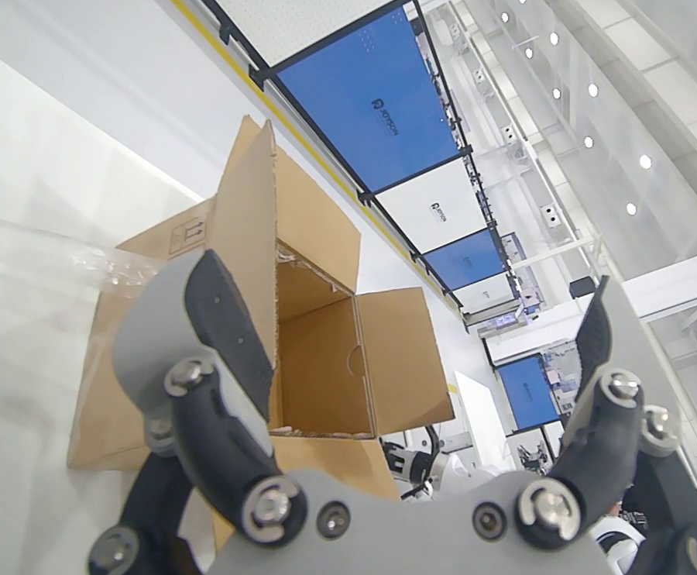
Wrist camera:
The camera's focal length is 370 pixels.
The depth of the surface at 667,43 is 4.41 meters.
The distance between the camera and the surface at 614,28 comes out to 4.82 meters.
The estimated depth of the surface at 385,121 from the camera is 2.81 meters.
The z-distance from the camera to the surface at 440,114 is 2.79 meters.
